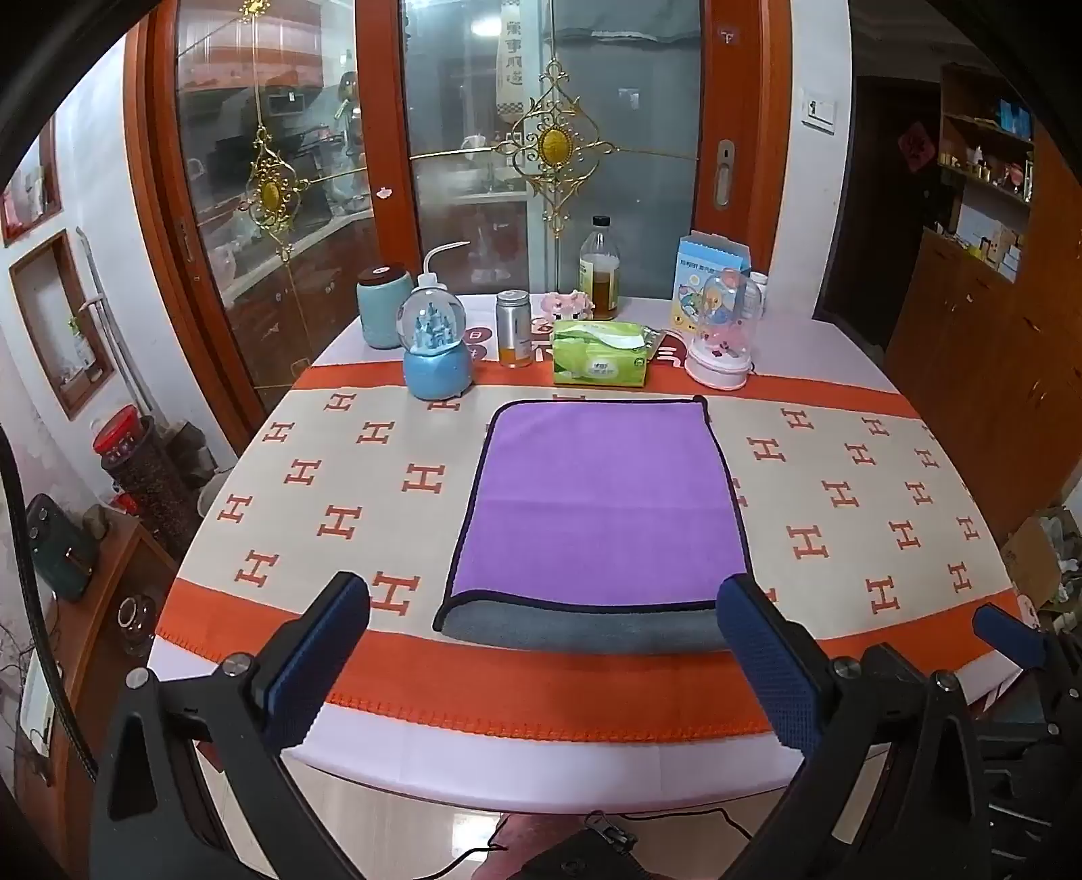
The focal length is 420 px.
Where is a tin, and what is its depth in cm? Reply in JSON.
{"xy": [514, 329], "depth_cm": 59.9}
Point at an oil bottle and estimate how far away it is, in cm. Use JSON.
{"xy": [599, 271], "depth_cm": 69.1}
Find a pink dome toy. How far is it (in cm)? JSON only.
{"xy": [721, 332], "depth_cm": 55.5}
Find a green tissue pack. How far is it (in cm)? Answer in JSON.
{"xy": [599, 353], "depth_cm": 56.0}
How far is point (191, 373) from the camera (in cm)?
100.9
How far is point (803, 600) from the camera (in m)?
0.340
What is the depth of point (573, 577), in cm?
37.2
